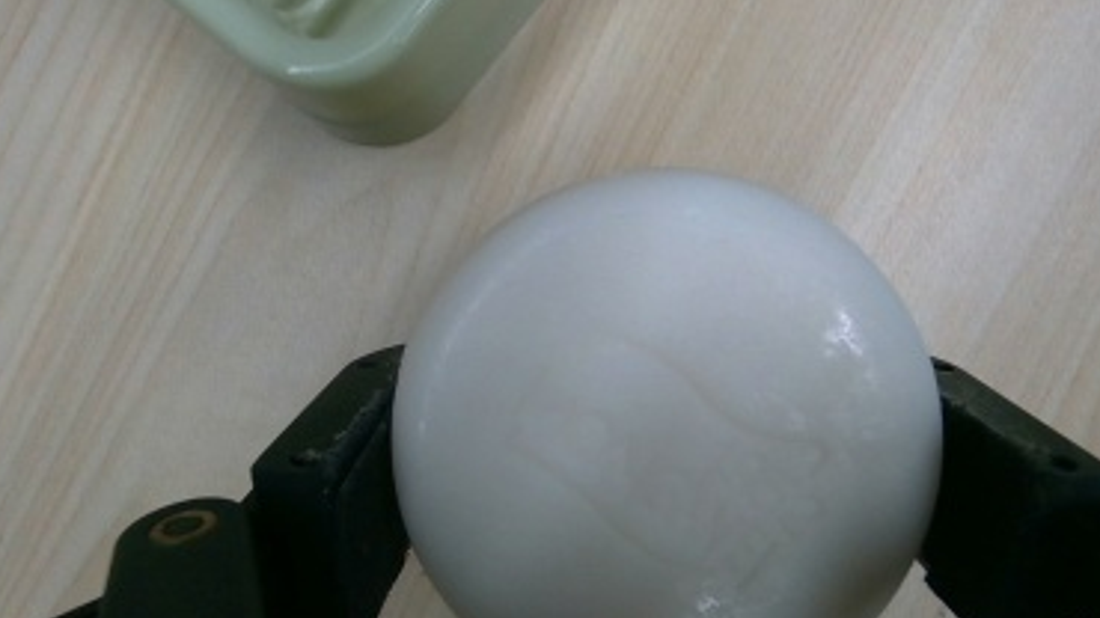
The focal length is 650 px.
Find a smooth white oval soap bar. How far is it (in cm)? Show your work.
Location: (664, 435)
Opposite edges: (393, 435), (937, 435)
Apparent span = 937 - 393 = 544 px
Actual span ≈ 6.3 cm
Depth = focal length × actual span / apparent span = 650 × 6.3 / 544 = 7.5 cm
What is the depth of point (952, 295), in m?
0.138
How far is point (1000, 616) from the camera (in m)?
0.070
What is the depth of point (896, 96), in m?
0.135
